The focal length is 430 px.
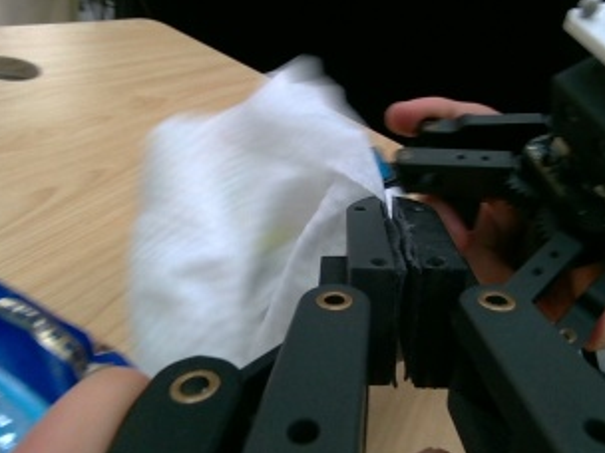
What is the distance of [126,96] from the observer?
0.418 m

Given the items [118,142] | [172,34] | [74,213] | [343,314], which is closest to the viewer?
[343,314]

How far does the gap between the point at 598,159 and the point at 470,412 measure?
0.113 meters

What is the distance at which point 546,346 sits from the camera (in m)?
0.058

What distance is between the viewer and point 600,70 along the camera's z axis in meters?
0.134

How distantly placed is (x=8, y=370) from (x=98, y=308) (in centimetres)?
5.7

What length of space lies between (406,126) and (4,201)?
0.243 meters

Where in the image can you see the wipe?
(239, 235)

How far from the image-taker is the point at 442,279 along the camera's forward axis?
7.7 cm

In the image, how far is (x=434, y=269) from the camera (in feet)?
0.254

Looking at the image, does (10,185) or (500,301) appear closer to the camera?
(500,301)

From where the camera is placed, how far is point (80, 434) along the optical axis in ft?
0.183

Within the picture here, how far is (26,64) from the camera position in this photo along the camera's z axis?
0.416 metres

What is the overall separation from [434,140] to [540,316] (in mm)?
136

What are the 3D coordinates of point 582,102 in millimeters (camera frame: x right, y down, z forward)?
(92, -41, 134)

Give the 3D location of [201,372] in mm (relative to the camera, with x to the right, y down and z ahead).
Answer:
(-14, 21, 64)

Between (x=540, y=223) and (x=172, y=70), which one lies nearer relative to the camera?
(x=540, y=223)

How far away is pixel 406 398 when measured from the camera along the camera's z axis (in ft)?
0.772
